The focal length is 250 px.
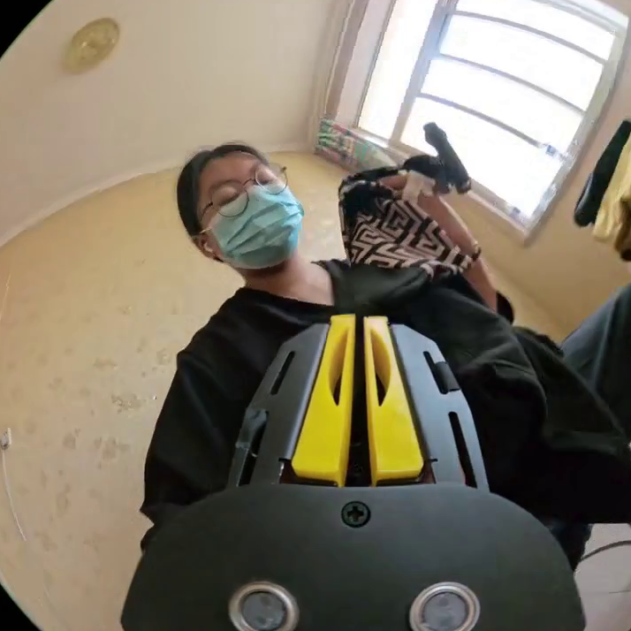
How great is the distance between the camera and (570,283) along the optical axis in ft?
3.567

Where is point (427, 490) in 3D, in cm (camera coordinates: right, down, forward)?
(2.4, 3.9, 4.3)

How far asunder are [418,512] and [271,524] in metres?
0.032

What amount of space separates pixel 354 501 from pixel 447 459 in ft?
0.094

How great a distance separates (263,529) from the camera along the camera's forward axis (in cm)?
4.1

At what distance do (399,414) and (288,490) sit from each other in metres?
0.040

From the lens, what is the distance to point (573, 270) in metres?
1.051

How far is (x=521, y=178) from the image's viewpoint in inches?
48.16

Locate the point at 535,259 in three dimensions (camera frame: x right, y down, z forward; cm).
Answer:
(152.5, -41.7, 126.7)

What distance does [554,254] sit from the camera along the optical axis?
3.728 feet

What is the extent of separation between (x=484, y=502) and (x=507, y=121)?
2251 mm

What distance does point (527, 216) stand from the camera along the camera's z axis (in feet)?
4.232

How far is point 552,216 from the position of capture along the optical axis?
107.2cm

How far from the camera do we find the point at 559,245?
1086 millimetres

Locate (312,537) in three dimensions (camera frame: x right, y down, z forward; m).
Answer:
(-0.003, 0.045, 0.039)

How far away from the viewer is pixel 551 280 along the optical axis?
3.947 ft

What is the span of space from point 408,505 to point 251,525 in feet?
0.113
